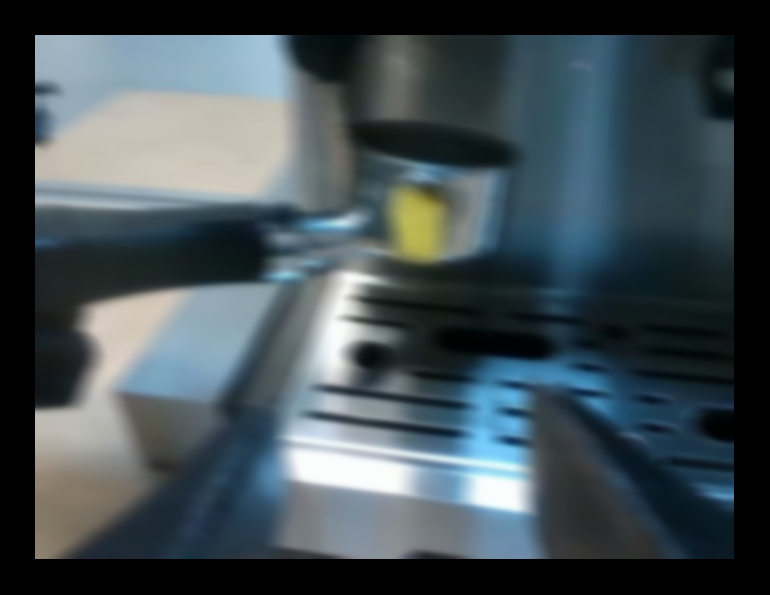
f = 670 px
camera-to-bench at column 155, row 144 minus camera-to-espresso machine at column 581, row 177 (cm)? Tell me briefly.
33.2 cm farther.
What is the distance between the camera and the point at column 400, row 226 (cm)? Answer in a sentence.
The point at column 400, row 226 sits about 23.2 cm away.
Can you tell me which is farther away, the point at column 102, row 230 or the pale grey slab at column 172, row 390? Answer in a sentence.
That would be the pale grey slab at column 172, row 390.
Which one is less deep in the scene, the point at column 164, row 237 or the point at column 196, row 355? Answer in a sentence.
The point at column 164, row 237 is closest.
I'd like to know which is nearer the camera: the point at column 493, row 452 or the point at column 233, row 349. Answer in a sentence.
That would be the point at column 493, row 452.
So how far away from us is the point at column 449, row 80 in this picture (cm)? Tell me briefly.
28.3 cm or so.
